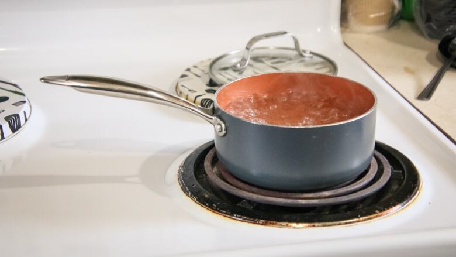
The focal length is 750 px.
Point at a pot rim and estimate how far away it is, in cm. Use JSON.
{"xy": [307, 126], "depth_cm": 69.6}
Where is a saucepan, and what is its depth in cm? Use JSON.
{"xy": [276, 133], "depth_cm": 70.1}
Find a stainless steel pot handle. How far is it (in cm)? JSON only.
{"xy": [131, 94], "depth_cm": 75.2}
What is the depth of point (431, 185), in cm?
76.6
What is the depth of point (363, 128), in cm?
72.2
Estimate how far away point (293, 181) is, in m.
0.72
